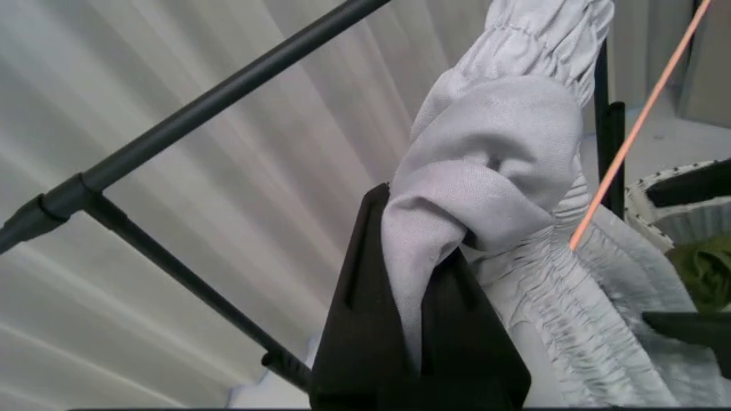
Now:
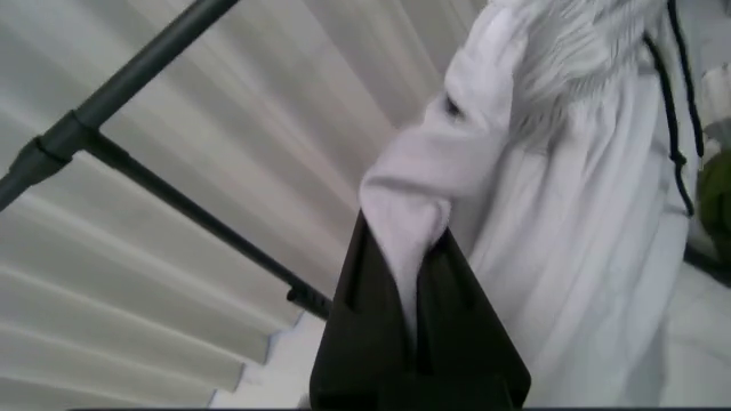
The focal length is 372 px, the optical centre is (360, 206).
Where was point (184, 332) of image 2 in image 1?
[140, 382]
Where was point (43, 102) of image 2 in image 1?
[34, 138]
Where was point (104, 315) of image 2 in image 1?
[55, 360]
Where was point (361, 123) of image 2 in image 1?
[347, 182]
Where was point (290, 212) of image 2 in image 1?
[268, 263]
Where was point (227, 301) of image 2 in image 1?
[192, 351]
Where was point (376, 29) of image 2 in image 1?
[369, 98]
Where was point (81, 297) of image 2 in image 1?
[33, 339]
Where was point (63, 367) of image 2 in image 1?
out of view
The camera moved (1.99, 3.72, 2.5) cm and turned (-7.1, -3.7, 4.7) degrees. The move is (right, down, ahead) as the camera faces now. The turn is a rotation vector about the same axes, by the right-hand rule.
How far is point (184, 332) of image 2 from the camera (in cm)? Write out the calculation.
Match in image 1: (140, 382)
Lens distortion: small
Corrected for the turn = (140, 382) rotated by (7.1, 3.7, -4.7) degrees = (193, 339)
Shift in x = 193 - 184 = 9 px, too small to triangulate
Estimated depth: about 127.7 cm
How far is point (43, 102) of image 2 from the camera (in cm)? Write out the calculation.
Match in image 1: (34, 138)
Lens distortion: small
Corrected for the turn = (34, 138) rotated by (7.1, 3.7, -4.7) degrees = (61, 120)
Shift in x = 61 - 43 = 18 px
Pixels from centre = 61 - 360 = -299 px
Depth = (focal length * move right - pixels from centre * move ahead) / shift = (372 * 1.99 - (-299) * 2.5) / 18 = (740.28 - (-747.5)) / 18 = 1487.78 / 18 = 82.7 cm
